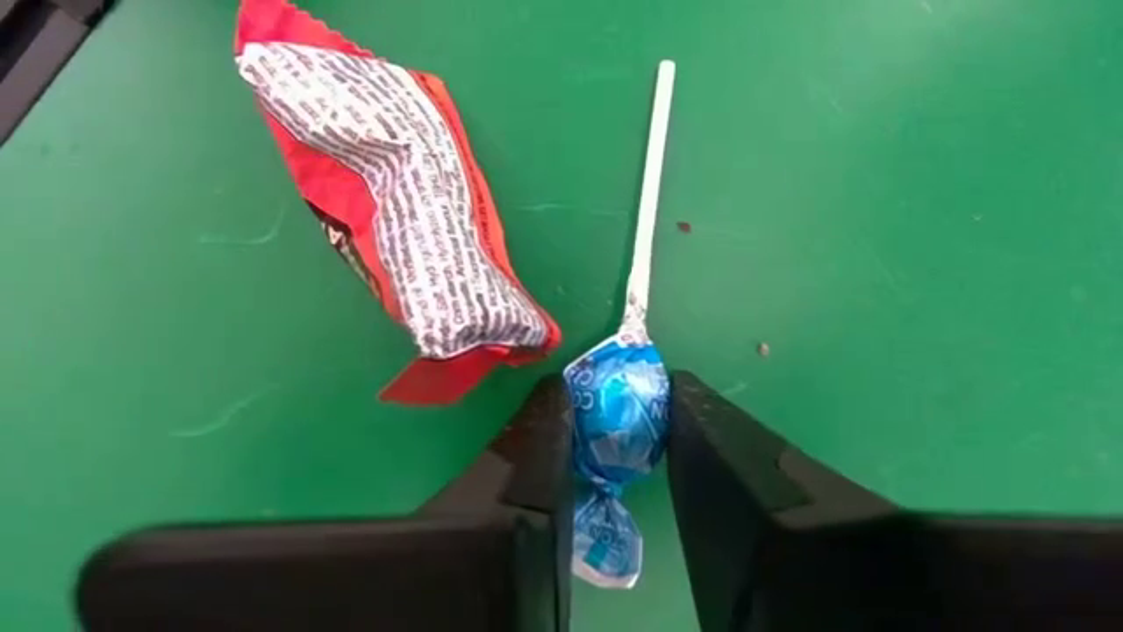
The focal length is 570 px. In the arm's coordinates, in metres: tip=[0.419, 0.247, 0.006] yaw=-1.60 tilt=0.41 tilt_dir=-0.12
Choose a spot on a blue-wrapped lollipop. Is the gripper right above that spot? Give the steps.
Blue-wrapped lollipop: pixel (615, 408)
Where the gripper would land: (613, 411)
Gap right in the image ≈ -0.002 m
Gap up in the image ≈ 0.002 m
Image right, in the arm's axes = (cos(yaw), sin(yaw)) = (cos(-1.60), sin(-1.60)) = (-0.029, -1.000)
Image up, in the arm's axes = (-sin(yaw), cos(yaw)) = (1.000, -0.029)
Move = gap right × image right + gap up × image up = -0.002 × (-0.029, -1.000) + 0.002 × (1.000, -0.029) = (0.002, 0.002) m
Goal = tip + move = (0.419, 0.247) + (0.002, 0.002) = (0.421, 0.249) m
Distance to move = √(0.002² + 0.002²) = 0.003 m
Lined up (within 0.02 m)? 0.003 < 0.02, so yes
